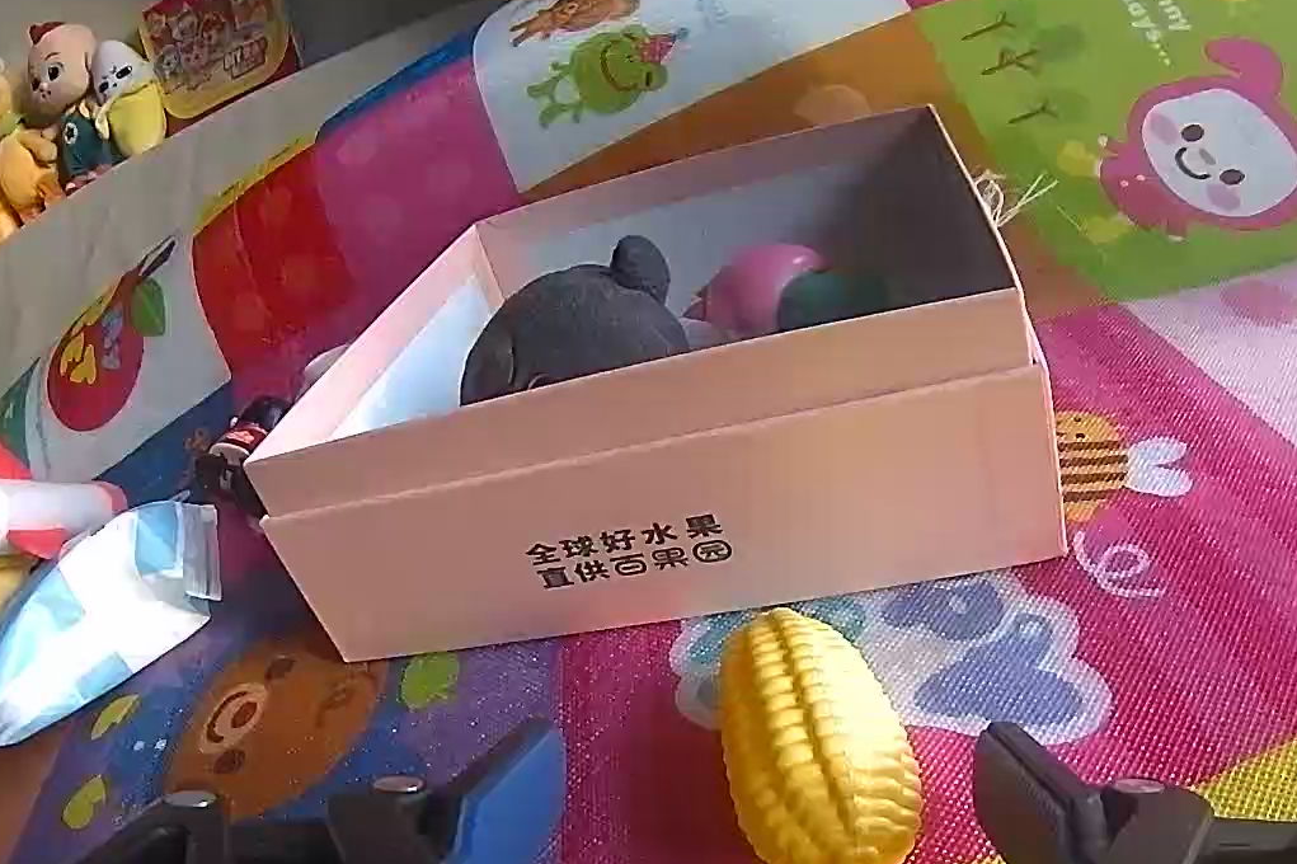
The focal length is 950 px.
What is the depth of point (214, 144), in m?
0.998
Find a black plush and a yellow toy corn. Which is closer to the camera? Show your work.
Black plush: pixel (563, 329), depth: about 23.7 cm
Yellow toy corn: pixel (817, 761), depth: about 15.4 cm
Compare the depths: 15.4 < 23.7
Answer: yellow toy corn
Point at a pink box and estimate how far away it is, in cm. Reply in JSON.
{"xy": [665, 533], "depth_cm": 21.7}
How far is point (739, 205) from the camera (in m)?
0.364
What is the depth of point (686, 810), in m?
0.184
